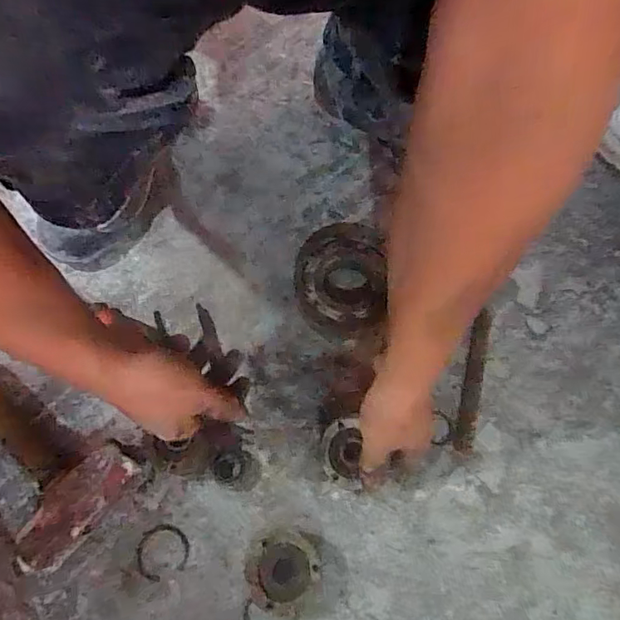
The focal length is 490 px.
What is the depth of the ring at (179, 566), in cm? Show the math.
Edges: (158, 524), (158, 582)
True size ≈ 5.4 cm
Apparent size = 582 - 524 = 58 px
Depth = focal length × true size / apparent size = 490 × 5.4 / 58 = 45.6 cm
